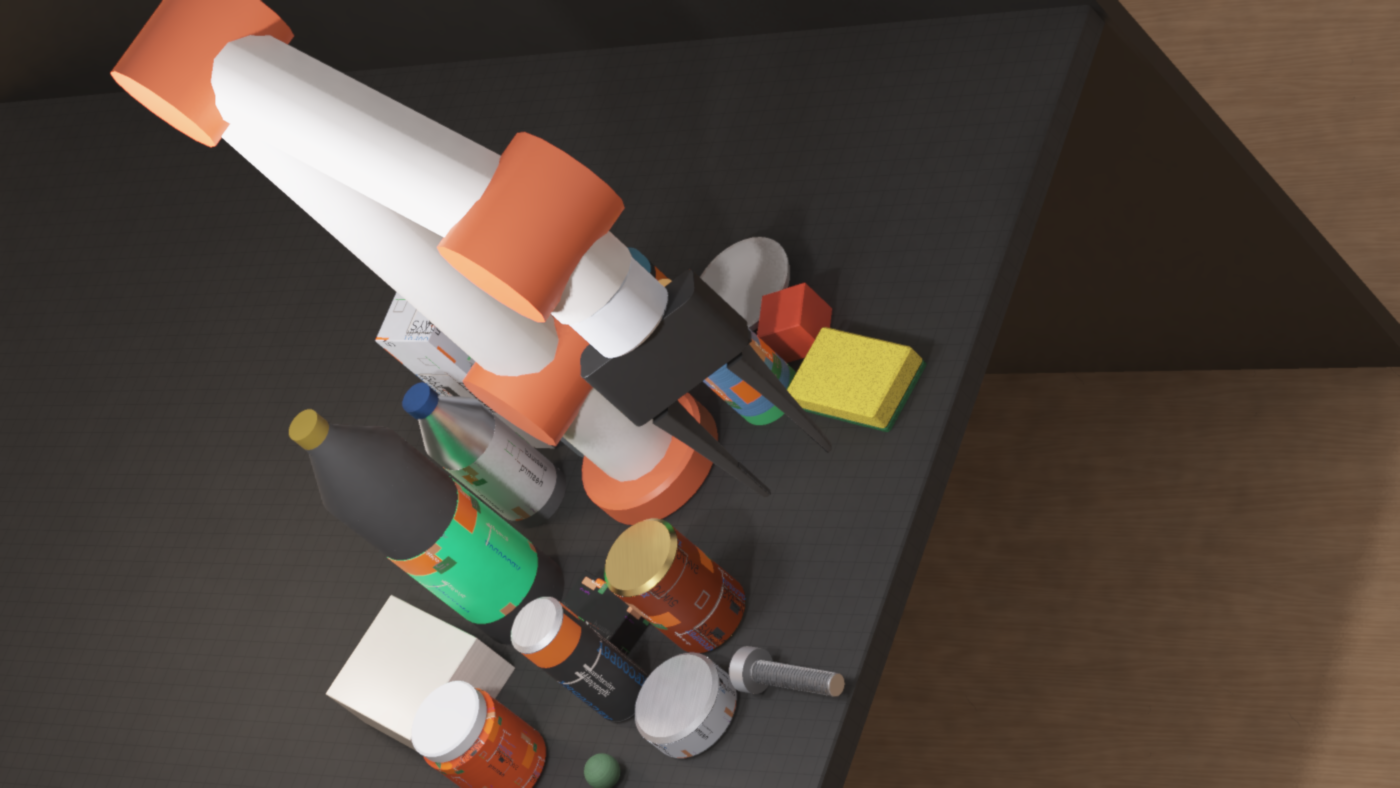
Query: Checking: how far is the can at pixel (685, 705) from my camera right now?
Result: About 328 cm from the camera.
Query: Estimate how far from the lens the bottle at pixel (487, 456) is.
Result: Roughly 349 cm.
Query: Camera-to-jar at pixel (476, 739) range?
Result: 333 cm from the camera.
